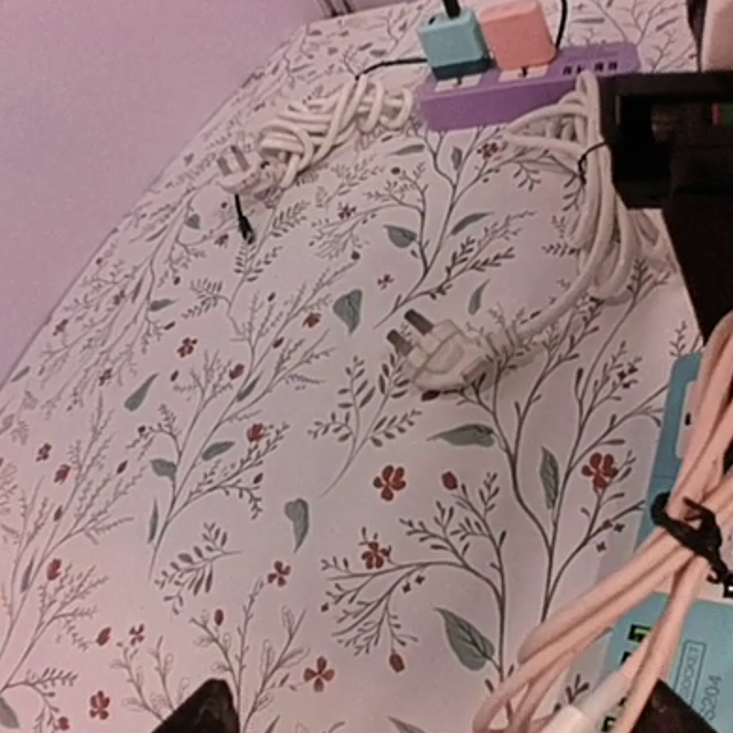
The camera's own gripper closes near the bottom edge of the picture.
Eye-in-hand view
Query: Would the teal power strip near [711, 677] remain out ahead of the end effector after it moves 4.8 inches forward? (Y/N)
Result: N
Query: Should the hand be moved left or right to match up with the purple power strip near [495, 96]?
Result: right
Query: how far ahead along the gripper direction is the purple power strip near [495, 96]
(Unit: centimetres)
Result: approximately 39.6 centimetres
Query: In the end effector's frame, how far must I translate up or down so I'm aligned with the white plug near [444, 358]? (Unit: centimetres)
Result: 3.3 centimetres down
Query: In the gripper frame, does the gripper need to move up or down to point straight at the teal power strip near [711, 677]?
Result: down
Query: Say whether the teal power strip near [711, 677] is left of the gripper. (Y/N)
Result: N
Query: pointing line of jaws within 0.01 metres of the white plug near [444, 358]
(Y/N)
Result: N
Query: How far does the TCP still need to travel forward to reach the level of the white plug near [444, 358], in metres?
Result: approximately 0.233 metres
